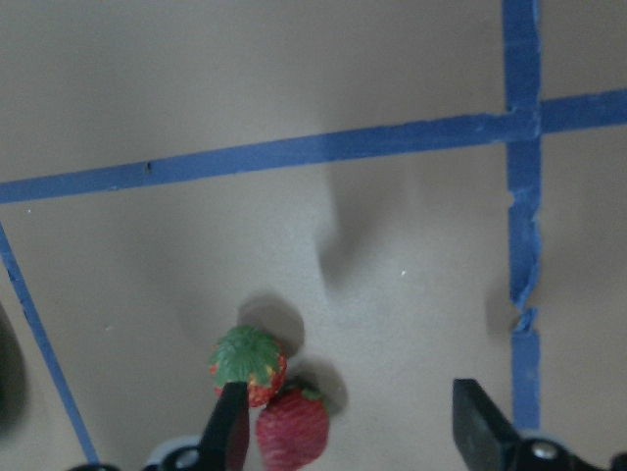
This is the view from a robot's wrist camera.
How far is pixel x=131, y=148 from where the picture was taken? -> ~18.2 cm.
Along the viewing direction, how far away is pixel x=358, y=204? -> ~16.2 cm.
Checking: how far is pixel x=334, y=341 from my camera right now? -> ~18.7 cm.
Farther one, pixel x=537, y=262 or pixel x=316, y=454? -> Pixel x=316, y=454.
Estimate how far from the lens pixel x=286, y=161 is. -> ~16.4 cm.
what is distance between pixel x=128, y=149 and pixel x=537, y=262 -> ~15.8 cm.
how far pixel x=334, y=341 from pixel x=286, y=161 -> ~7.6 cm.
